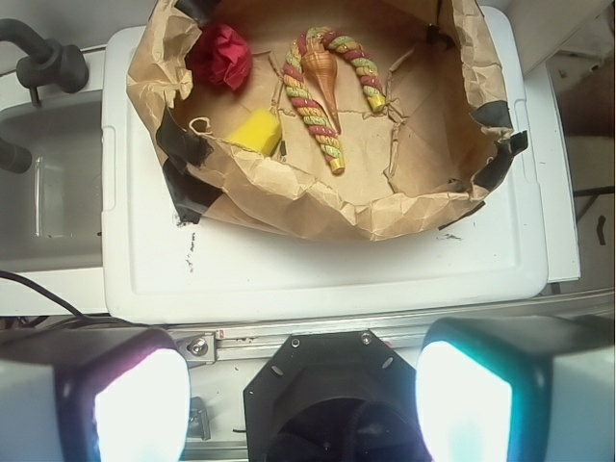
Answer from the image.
The range from the camera to the white plastic lid at 318,273 is 11.5 in.
The camera sees pixel 385,18 at a depth of 11.2 in.
Along the camera's viewing axis, pixel 397,247 is 11.5 in out.
The z-distance from the camera to pixel 433,188 is 11.3 in.
Seen from the camera, pixel 67,110 lies at a depth of 12.3 in.
